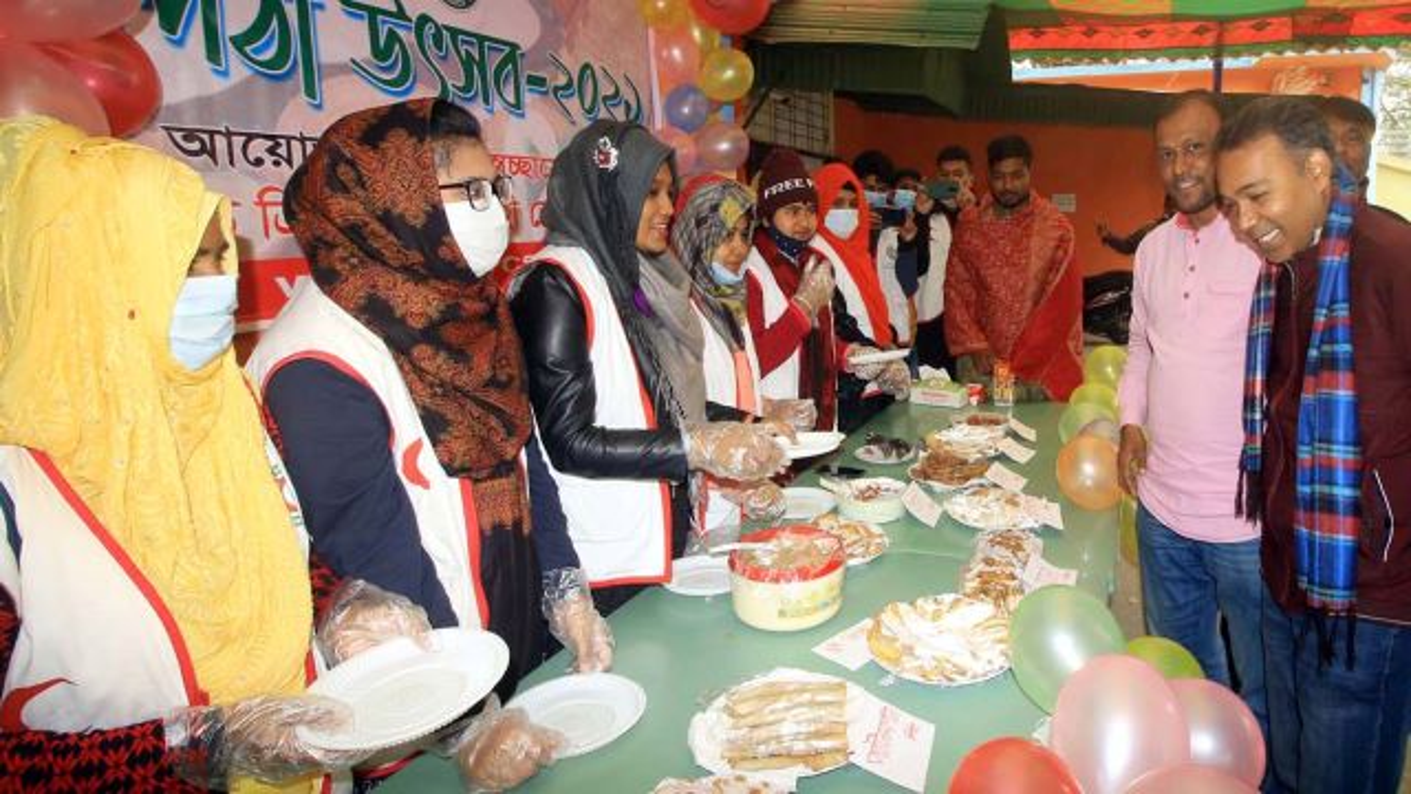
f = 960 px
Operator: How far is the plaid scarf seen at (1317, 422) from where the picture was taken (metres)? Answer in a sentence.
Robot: The plaid scarf seen at (1317, 422) is at a depth of 1.472m.
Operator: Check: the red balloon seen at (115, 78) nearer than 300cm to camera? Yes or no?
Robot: Yes
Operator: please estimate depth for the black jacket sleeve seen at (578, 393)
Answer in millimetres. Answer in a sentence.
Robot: Seen from the camera, the black jacket sleeve seen at (578, 393) lies at a depth of 1565mm.
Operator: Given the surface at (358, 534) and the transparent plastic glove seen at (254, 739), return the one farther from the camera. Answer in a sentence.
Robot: Comparing the surface at (358, 534) with the transparent plastic glove seen at (254, 739), the object at greater depth is the surface at (358, 534).
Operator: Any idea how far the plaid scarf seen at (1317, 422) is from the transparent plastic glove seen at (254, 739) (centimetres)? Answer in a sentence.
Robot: Measured point to point, the plaid scarf seen at (1317, 422) and the transparent plastic glove seen at (254, 739) are 152.4cm apart.
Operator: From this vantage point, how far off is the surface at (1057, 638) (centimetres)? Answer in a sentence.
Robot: Relative to the camera, the surface at (1057, 638) sits at a depth of 125.4cm.
